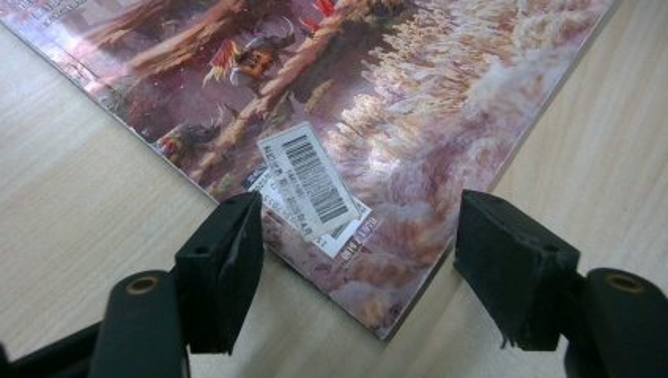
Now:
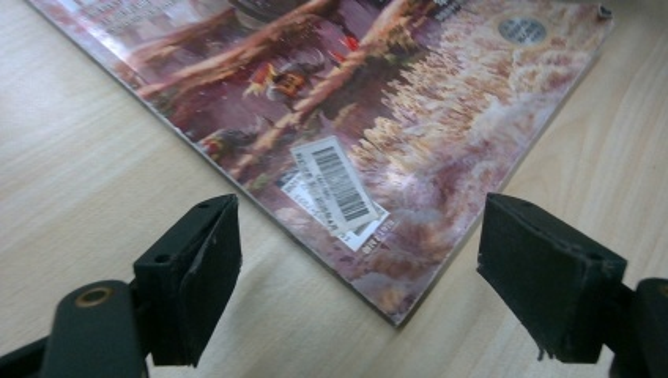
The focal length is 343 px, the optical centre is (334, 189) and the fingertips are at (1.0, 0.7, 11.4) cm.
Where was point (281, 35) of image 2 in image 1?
[244, 4]
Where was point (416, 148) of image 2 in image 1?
[403, 129]
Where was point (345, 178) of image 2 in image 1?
[320, 172]
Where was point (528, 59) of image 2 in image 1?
[536, 6]
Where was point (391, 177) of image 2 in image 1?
[373, 166]
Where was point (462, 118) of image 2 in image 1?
[457, 87]
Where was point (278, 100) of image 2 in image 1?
[242, 84]
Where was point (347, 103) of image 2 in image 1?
[321, 80]
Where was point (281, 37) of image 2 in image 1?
[244, 6]
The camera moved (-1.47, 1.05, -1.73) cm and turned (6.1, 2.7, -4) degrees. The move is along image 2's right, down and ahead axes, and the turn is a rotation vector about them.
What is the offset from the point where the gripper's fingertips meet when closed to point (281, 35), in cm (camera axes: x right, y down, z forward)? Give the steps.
In image 1: (244, 4)
Lens distortion: small
Corrected for the turn = (244, 4) rotated by (-6.1, -2.7, 4) degrees = (243, 41)
Parallax in x = 243 − 281 = -38 px
Pixels from centre = 243 − 334 = -91 px
Depth = (focal length × move right − pixels from centre × move ahead) ÷ parallax = (343 × (-1.47) − (-91) × (-1.73)) ÷ (-38) = (-504.21 − 157.43) ÷ (-38) = -661.64 ÷ (-38) = 17.4 cm
Right of the camera = (x − centre x) × depth ÷ focal length = (281 − 334) × 17.4 ÷ 343 = -2.7 cm
Down from the camera = (y − centre y) × depth ÷ focal length = (35 − 189) × 17.4 ÷ 343 = -7.8 cm
From the fingertips = (right, down, depth) − fingertips = (-2.7, -7.8, 17.4) − (1.0, 0.7, 11.4) = (-3.7, -8.5, 6.0) cm
Is that point where the fingertips would close? no
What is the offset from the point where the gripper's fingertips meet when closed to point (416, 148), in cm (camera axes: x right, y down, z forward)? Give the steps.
In image 1: (403, 129)
Lens distortion: small
Corrected for the turn = (403, 129) rotated by (-6.1, -2.7, 4) degrees = (388, 171)
Parallax in x = 388 − 416 = -28 px
Pixels from centre = 388 − 334 = 54 px
Depth = (focal length × move right − pixels from centre × move ahead) ÷ parallax = (343 × (-1.47) − 54 × (-1.73)) ÷ (-28) = (-504.21 − (-93.42)) ÷ (-28) = -410.79 ÷ (-28) = 14.7 cm
Right of the camera = (x − centre x) × depth ÷ focal length = (416 − 334) × 14.7 ÷ 343 = 3.5 cm
Down from the camera = (y − centre y) × depth ÷ focal length = (148 − 189) × 14.7 ÷ 343 = -1.8 cm
From the fingertips = (right, down, depth) − fingertips = (3.5, -1.8, 14.7) − (1.0, 0.7, 11.4) = (2.5, -2.5, 3.3) cm
Is that point where the fingertips would close? no
